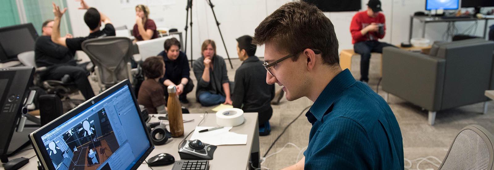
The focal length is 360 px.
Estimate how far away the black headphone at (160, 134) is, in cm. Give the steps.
Edges: (156, 125), (164, 144)
Actual size across the line of sight ~ 9.5 cm
Size in the image = sqrt((164 - 156)**2 + (144 - 125)**2) = 21 px
Depth = focal length * actual size / size in the image = 360 * 9.5 / 21 = 162.9 cm
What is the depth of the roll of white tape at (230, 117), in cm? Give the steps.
Edges: (215, 117), (244, 117)
Actual size across the line of sight ~ 14.7 cm
Size in the image = 244 - 215 = 29 px
Depth = focal length * actual size / size in the image = 360 * 14.7 / 29 = 182.5 cm
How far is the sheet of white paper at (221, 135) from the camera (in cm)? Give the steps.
Edges: (191, 135), (247, 136)
Actual size across the line of sight ~ 26.8 cm
Size in the image = sqrt((247 - 191)**2 + (136 - 135)**2) = 56 px
Depth = focal length * actual size / size in the image = 360 * 26.8 / 56 = 172.3 cm
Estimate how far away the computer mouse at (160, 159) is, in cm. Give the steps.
Edges: (146, 162), (174, 158)
Actual size across the line of sight ~ 11.7 cm
Size in the image = sqrt((174 - 146)**2 + (162 - 158)**2) = 28 px
Depth = focal length * actual size / size in the image = 360 * 11.7 / 28 = 150.4 cm
